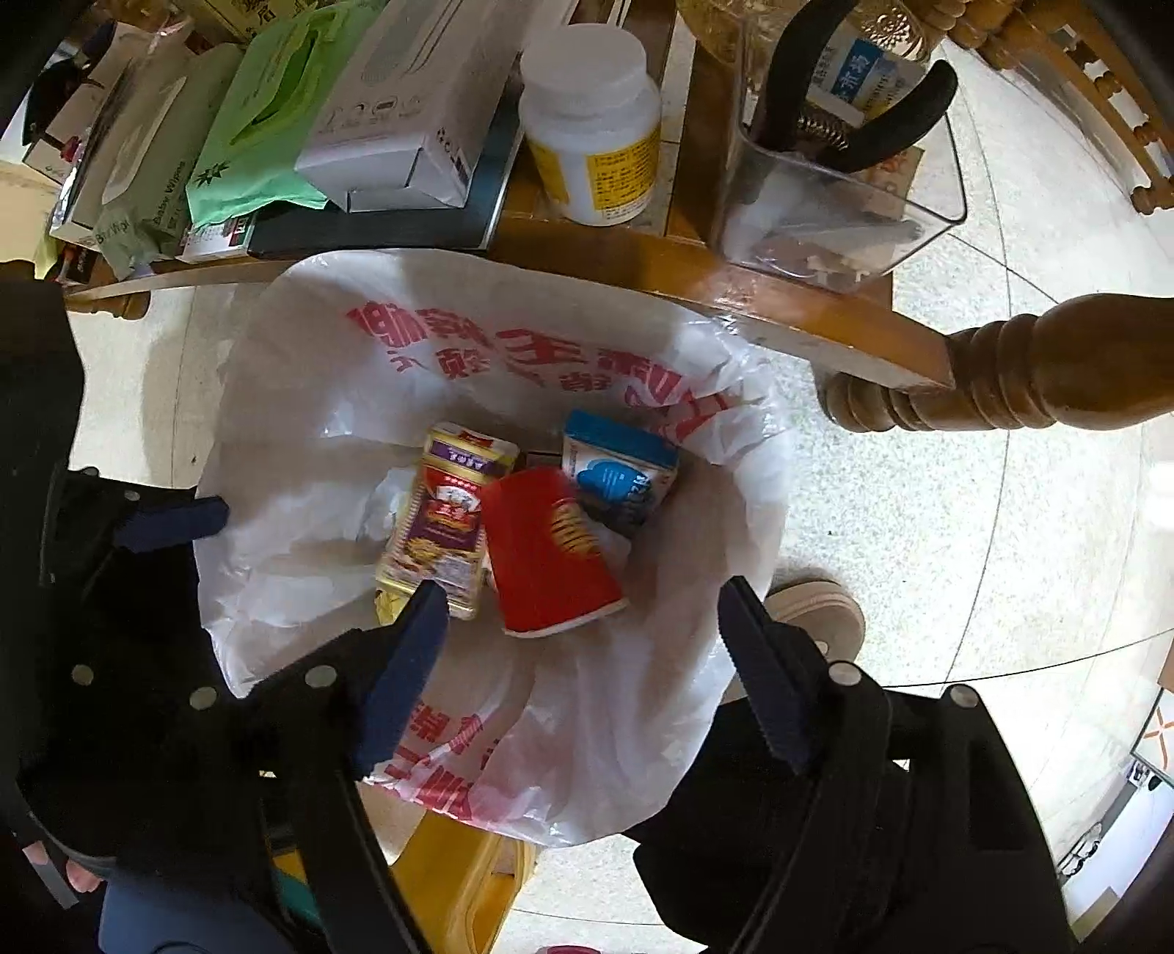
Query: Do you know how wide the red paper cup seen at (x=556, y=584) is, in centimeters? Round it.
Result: 5 centimeters
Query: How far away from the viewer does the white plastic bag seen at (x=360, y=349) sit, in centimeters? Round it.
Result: 19 centimeters
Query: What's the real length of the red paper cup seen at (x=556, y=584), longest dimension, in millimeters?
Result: 85 millimeters
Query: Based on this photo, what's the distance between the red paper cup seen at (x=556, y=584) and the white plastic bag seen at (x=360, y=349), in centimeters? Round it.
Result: 15 centimeters
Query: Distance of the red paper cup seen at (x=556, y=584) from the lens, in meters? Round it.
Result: 0.22 meters
